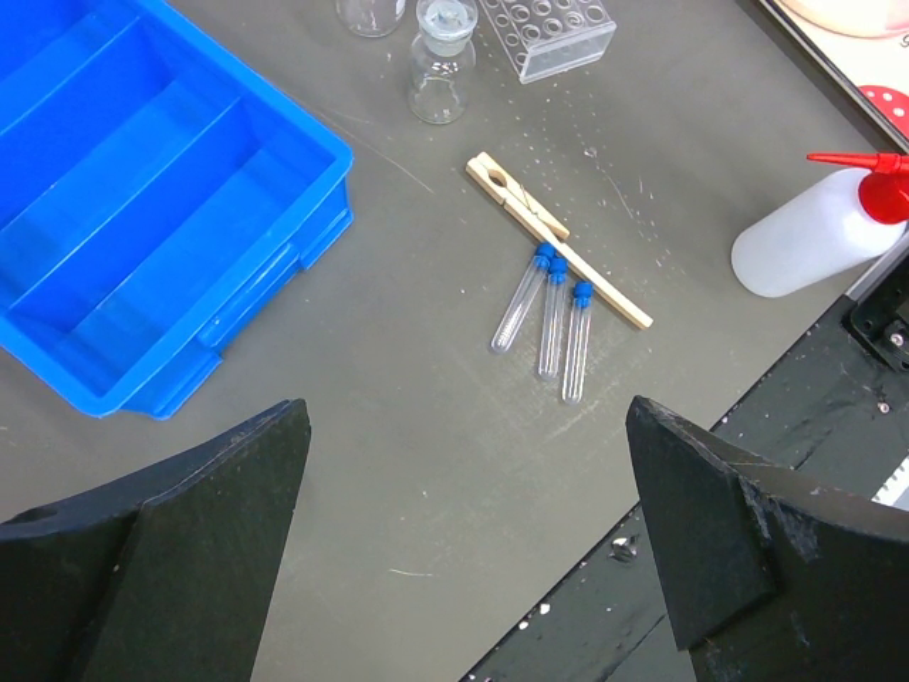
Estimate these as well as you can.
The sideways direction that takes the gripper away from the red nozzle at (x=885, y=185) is left.
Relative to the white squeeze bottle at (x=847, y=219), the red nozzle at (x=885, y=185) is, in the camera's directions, 0.3 inches right, 0.6 inches up and 0.8 inches back.
